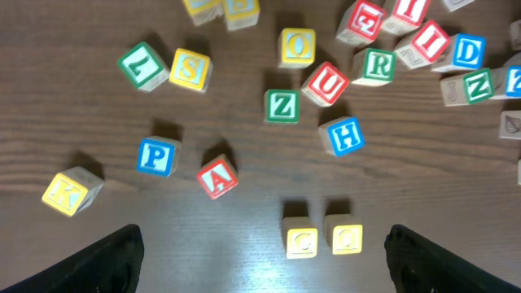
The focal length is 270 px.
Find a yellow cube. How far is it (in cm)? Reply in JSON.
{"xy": [192, 66], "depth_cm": 23.2}
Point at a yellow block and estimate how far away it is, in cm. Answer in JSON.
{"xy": [66, 192], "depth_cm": 23.4}
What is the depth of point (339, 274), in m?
0.300
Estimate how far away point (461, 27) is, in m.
0.280
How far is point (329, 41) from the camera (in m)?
0.269
